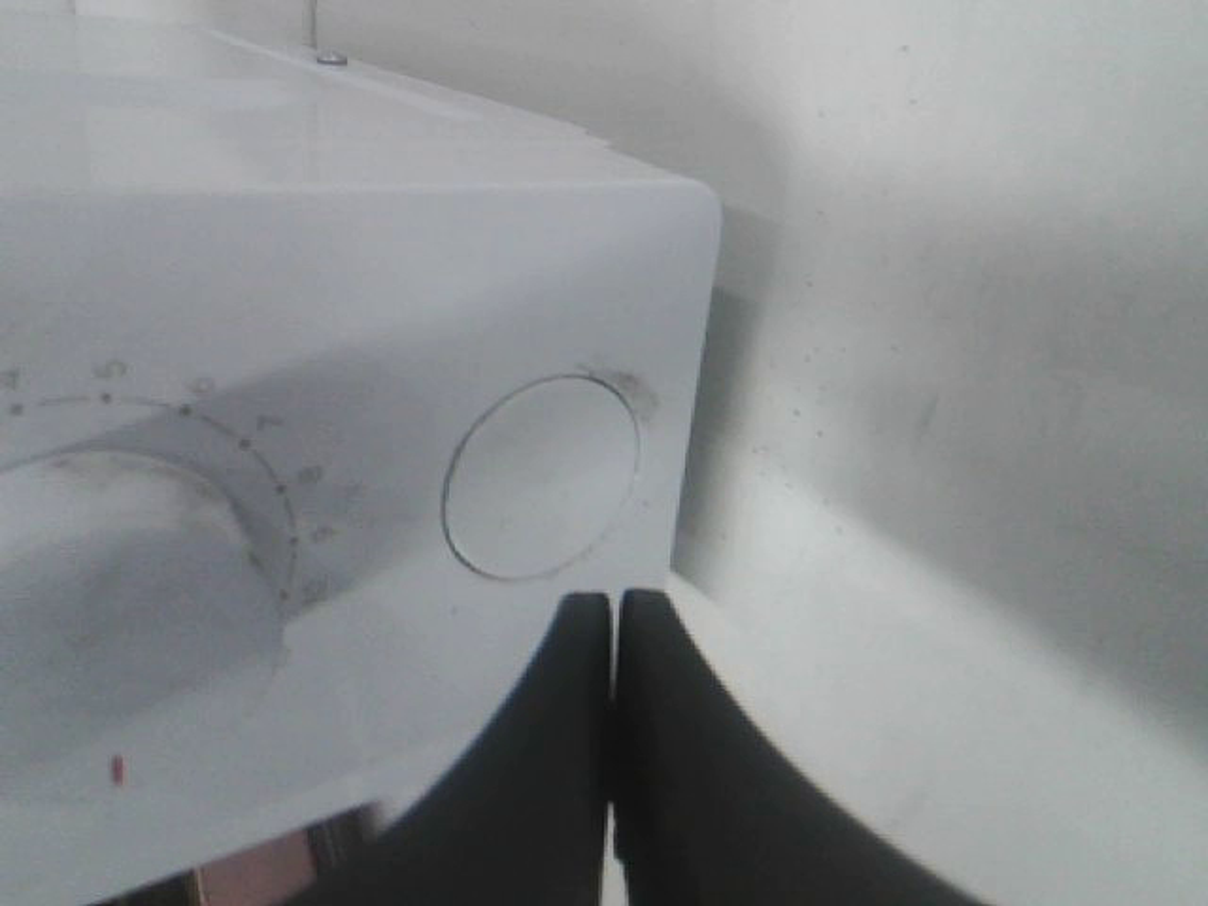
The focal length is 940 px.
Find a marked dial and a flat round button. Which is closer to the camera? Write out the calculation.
Marked dial: pixel (125, 567), depth ≈ 9.7 cm
Flat round button: pixel (544, 476), depth ≈ 14.5 cm
Compare the depths: 9.7 < 14.5
Closer to the camera: marked dial
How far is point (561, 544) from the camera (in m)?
0.153
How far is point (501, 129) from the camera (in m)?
0.174
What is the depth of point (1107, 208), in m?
0.113
